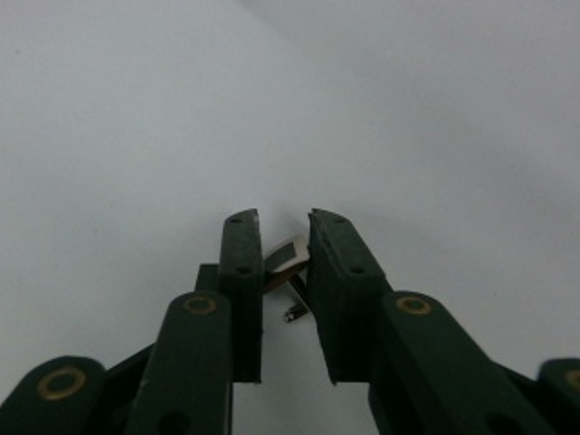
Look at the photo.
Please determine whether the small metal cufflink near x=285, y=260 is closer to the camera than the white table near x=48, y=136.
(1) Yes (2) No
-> (1)
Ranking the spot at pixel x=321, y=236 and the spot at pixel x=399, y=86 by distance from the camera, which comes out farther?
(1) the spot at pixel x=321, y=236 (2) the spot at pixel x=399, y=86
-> (2)
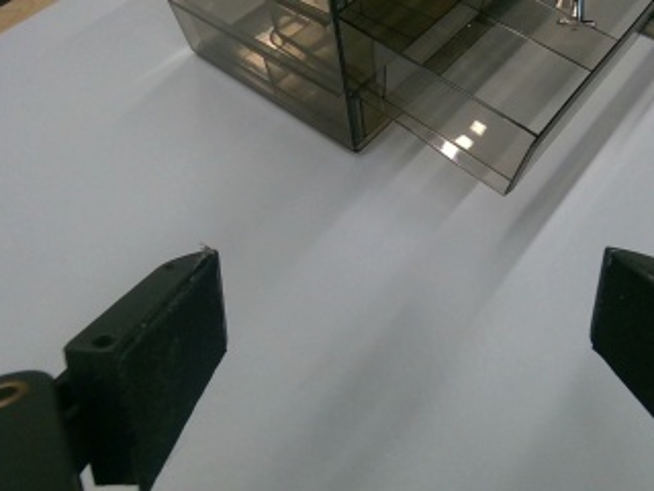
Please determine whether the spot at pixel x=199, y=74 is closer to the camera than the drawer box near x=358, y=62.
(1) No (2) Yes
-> (1)
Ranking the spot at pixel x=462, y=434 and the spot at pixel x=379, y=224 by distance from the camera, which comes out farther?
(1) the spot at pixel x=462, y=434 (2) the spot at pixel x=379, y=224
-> (2)
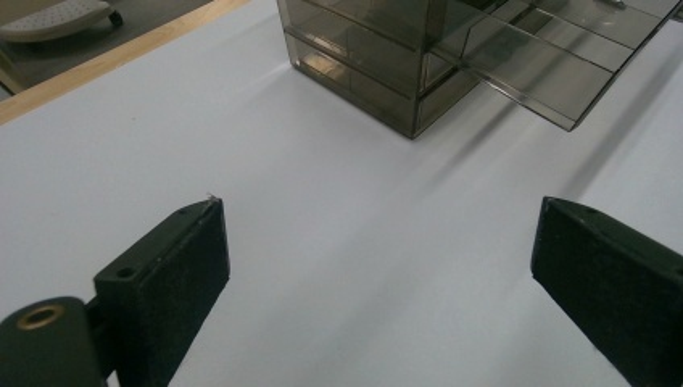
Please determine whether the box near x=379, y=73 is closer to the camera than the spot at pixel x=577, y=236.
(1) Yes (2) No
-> (2)
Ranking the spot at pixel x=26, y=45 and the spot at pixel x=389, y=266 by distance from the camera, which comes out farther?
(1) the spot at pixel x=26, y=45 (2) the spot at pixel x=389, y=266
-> (1)
